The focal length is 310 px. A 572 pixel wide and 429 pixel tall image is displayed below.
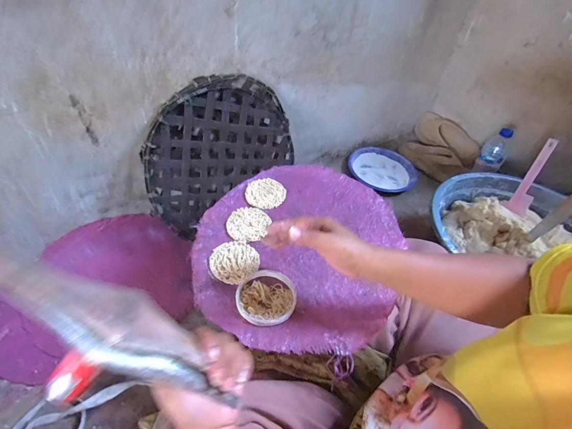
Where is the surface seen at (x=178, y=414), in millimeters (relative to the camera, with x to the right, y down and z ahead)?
(-100, 185, 286)

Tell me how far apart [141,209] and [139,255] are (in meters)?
0.109

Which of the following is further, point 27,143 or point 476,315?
point 27,143

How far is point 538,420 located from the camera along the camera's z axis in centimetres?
19.9

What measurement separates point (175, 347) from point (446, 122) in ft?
3.752

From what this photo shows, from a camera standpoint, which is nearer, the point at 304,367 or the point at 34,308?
the point at 34,308

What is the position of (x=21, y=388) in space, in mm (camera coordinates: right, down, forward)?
(-456, 300, 532)

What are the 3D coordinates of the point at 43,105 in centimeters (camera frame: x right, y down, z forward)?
(-38.9, -17.5, 49.4)

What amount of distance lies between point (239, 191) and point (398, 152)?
0.689 m

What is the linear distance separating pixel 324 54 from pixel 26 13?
1.872 ft

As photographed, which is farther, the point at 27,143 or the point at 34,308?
the point at 27,143

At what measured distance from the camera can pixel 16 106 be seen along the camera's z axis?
476 mm

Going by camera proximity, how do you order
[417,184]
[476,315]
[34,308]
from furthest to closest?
1. [417,184]
2. [476,315]
3. [34,308]

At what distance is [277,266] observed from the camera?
498 millimetres

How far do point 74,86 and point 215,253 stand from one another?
13.98 inches

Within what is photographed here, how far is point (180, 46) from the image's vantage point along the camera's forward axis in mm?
557

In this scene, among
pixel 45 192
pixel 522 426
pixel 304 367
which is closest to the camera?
pixel 522 426

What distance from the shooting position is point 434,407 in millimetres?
272

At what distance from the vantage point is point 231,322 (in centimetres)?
41.8

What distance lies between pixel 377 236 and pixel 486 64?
772 mm

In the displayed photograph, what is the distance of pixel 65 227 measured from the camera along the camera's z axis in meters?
0.642

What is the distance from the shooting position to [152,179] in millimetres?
622

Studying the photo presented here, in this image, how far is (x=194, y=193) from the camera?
2.284ft
